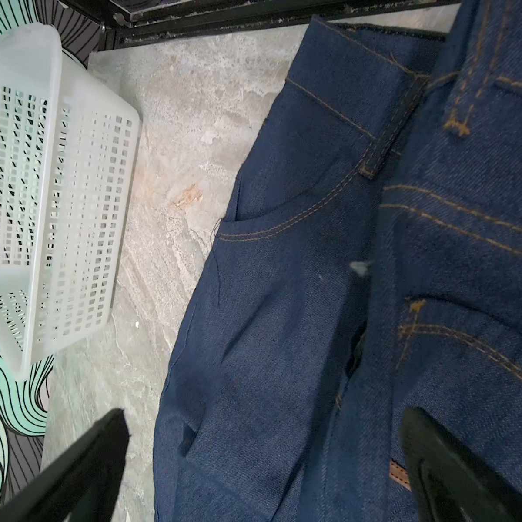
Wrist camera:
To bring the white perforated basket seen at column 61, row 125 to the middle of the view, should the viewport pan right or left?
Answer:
left
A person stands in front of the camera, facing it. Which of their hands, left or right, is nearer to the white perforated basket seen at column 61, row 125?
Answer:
right
